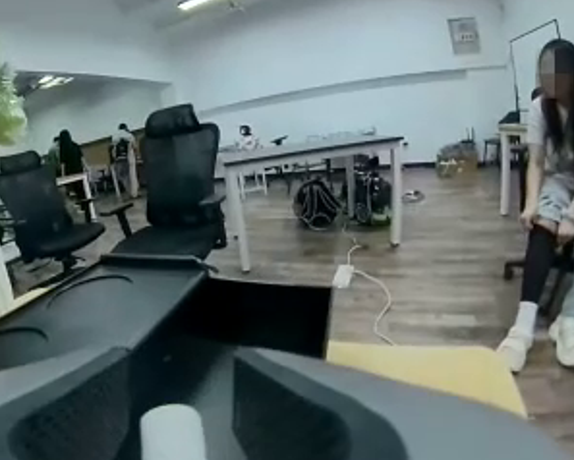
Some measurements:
The direct distance between the point at (397, 333) and the box near (267, 316) works out to 131cm.
Looking at the box near (267, 316) and the point at (393, 331), the camera sits closer to the box near (267, 316).
Measured from the camera, the closer of the point at (343, 201) and the point at (348, 0) is the point at (343, 201).
The depth of the point at (107, 16) is 317cm.
